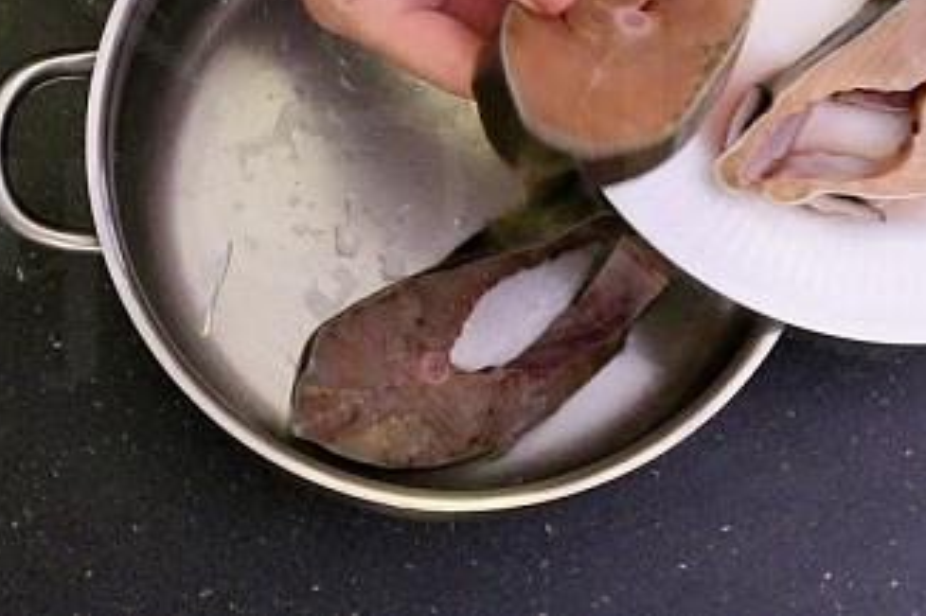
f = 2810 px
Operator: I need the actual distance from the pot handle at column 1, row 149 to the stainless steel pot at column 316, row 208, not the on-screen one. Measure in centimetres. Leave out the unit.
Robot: 12.5
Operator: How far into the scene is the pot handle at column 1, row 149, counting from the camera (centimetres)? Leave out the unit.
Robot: 105.8
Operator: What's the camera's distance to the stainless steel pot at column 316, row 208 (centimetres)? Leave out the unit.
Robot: 109.9
